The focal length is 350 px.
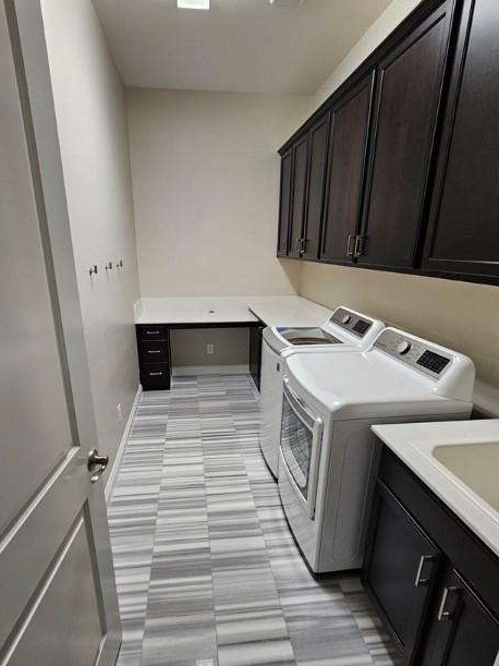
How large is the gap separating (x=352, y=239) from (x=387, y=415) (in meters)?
1.08

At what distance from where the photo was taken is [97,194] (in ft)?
7.47

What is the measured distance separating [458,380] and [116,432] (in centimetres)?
210

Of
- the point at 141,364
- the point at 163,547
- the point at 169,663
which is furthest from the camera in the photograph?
the point at 141,364

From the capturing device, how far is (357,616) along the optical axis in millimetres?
1473

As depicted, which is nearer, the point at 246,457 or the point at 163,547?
the point at 163,547

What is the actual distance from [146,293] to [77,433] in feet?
10.5

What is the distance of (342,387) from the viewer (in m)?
1.52

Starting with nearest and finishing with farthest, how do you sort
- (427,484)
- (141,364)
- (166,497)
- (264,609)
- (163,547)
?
(427,484) → (264,609) → (163,547) → (166,497) → (141,364)

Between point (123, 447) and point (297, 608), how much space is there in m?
1.66

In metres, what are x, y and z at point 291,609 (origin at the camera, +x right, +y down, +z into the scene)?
(0.18, 1.24, 1.48)

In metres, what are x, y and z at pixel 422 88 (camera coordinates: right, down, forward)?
(0.67, -0.95, 1.51)

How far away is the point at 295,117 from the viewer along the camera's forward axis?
12.5 feet

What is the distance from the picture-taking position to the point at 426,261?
4.83 ft

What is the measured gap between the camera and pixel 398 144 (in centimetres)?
166

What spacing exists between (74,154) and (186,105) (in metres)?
2.18

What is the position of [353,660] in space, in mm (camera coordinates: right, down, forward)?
(407, 1287, 1303)

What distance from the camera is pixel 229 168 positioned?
3.82 m

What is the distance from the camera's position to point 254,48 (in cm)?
282

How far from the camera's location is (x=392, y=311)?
7.58 ft

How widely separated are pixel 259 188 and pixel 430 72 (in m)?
2.59

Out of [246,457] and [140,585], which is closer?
[140,585]

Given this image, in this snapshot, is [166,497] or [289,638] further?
[166,497]
